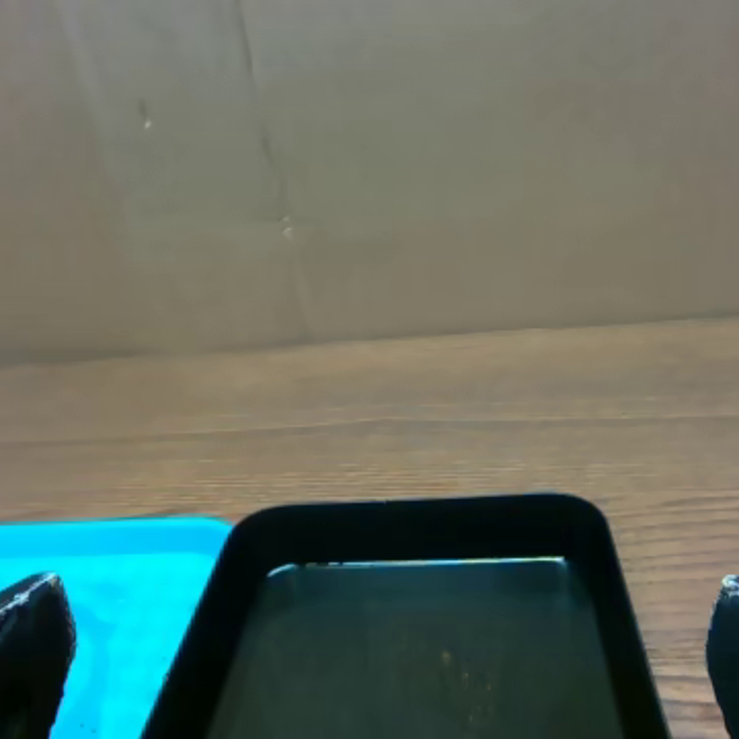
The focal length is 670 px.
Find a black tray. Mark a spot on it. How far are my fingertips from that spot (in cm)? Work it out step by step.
Where the fingertips would meet: at (384, 611), depth: about 9.5 cm
Black tray: at (417, 616), depth: about 32.3 cm
Forward = object depth - fingertip depth = 32.3 - 9.5 = 22.8 cm
Right of the fingertips: about 1.6 cm
Down from the fingertips: about 8.7 cm
Distance = sqrt(forward^2 + right^2 + down^2) = sqrt(22.8^2 + 1.6^2 + 8.7^2) = 24.5 cm
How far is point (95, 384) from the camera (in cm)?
63.1
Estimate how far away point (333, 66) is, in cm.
53.1
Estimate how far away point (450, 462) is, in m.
0.444
